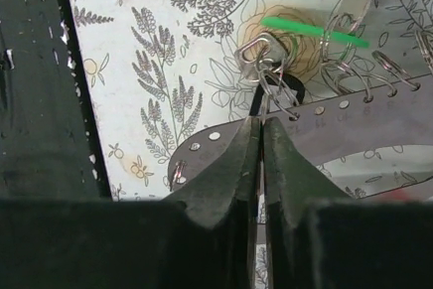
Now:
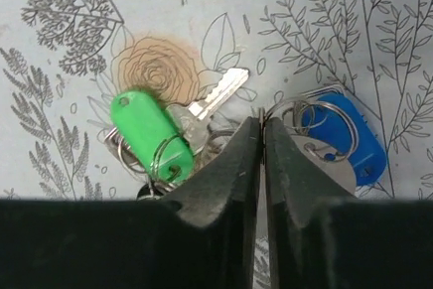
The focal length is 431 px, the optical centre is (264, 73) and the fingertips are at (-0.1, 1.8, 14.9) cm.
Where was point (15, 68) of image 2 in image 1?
[143, 26]
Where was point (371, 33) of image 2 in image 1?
out of view
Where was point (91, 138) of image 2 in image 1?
[206, 99]
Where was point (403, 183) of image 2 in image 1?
out of view
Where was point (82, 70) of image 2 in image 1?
[209, 32]
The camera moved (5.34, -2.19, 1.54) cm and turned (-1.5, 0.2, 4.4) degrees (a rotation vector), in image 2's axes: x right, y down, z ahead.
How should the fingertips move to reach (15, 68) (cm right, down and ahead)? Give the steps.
Same point in image 1: (143, 26)
Lens distortion: small
Corrected for the turn = (143, 26) rotated by (1.5, -0.2, -4.4) degrees = (137, 24)
Parallax in x = 137 - 15 = 122 px
Pixels from centre = 137 - 264 = -127 px
Depth = (focal length * move right - pixels from centre * move ahead) / parallax = (431 * 5.34 - (-127) * 1.54) / 122 = (2301.54 - (-195.58)) / 122 = 2497.12 / 122 = 20.5 cm
Right of the camera ~ -12.0 cm
Down from the camera ~ -0.3 cm
From the fingertips = (right, down, depth) - fingertips = (-12.0, -0.3, 20.5) - (-0.1, 1.8, 14.9) = (-11.9, -2.1, 5.6) cm
Between the fingers? no
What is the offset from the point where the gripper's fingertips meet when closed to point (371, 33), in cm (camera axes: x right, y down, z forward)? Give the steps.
Same point in image 1: out of view, so can't triangulate
Estimated depth ~ 17.0 cm
Right of the camera = (x - centre x) * depth / focal length = (371 - 264) * 17.0 / 431 = 4.2 cm
Down from the camera = (y - centre y) * depth / focal length = (33 - 73) * 17.0 / 431 = -1.6 cm
From the fingertips = (right, down, depth) - fingertips = (4.2, -1.6, 17.0) - (-0.1, 1.8, 14.9) = (4.3, -3.4, 2.1) cm
Between the fingers? no
